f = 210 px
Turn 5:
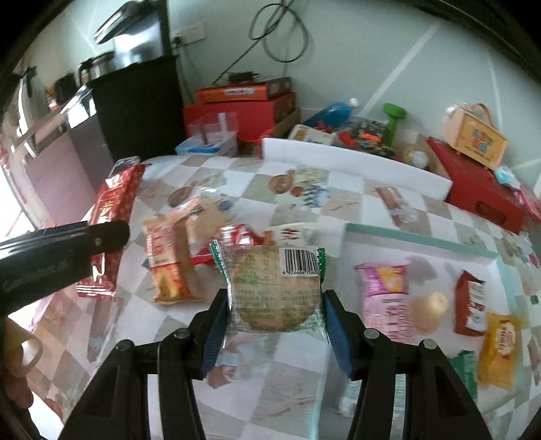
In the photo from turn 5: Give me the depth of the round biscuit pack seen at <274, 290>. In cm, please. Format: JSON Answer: {"estimate_cm": 10.5}
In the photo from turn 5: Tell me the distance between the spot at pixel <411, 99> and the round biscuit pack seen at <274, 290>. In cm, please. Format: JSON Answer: {"estimate_cm": 68.0}
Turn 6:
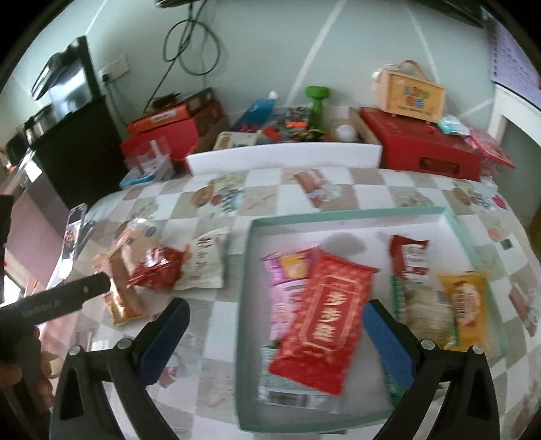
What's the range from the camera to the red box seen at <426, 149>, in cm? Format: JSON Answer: {"estimate_cm": 35.6}
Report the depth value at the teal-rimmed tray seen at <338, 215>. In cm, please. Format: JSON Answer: {"estimate_cm": 24.9}
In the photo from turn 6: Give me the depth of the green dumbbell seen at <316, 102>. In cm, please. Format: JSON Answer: {"estimate_cm": 49.9}
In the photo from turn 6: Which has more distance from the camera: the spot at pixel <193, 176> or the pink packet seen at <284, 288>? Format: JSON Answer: {"estimate": "spot at pixel <193, 176>"}
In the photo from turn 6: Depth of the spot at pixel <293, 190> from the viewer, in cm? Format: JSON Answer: {"estimate_cm": 32.0}
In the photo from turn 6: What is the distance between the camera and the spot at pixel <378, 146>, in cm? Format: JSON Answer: {"estimate_cm": 33.6}
